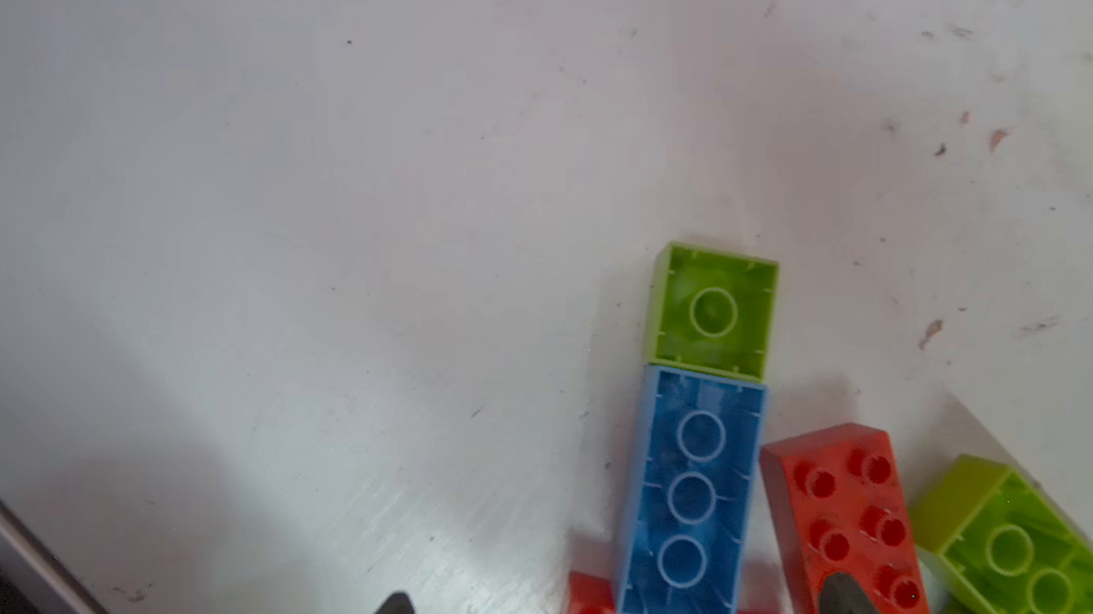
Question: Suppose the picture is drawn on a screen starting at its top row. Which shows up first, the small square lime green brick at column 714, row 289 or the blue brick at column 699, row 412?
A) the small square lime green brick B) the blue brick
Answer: A)

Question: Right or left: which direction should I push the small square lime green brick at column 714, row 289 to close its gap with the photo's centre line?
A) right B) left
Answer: B)

